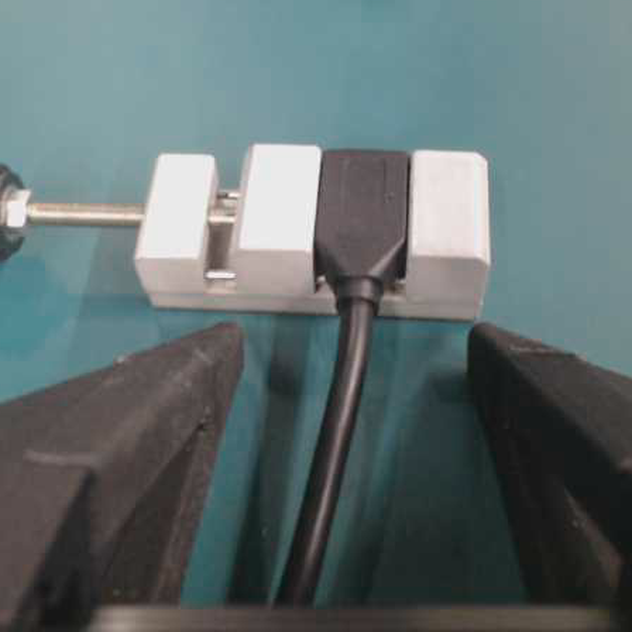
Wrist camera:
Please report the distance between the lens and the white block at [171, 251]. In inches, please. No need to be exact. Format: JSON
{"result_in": 6}
